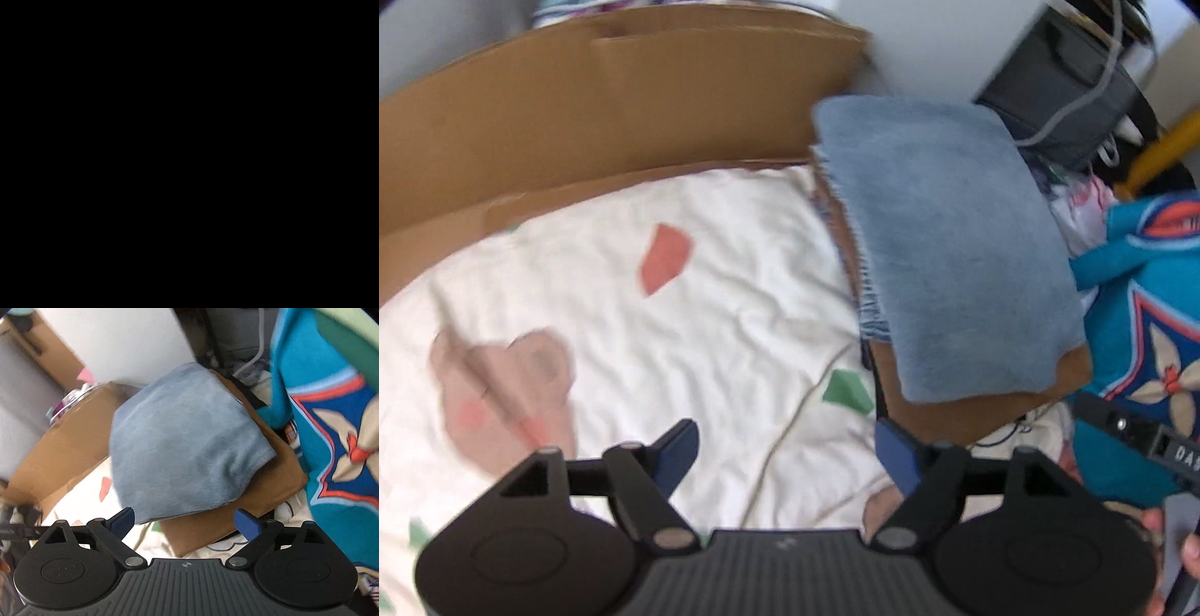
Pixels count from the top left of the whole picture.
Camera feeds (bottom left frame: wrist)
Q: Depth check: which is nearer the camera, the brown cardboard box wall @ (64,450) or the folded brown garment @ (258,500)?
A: The folded brown garment.
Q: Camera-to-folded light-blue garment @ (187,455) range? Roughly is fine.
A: 10 inches.
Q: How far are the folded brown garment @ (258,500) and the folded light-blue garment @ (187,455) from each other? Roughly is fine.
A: 5 inches.
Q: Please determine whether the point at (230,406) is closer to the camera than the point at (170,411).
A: Yep.
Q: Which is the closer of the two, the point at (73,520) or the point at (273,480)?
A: The point at (273,480).
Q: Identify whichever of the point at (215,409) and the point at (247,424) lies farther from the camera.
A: The point at (215,409).
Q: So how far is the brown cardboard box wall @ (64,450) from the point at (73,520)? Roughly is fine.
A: 9 inches.
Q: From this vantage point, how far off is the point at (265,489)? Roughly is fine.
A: 9 inches.
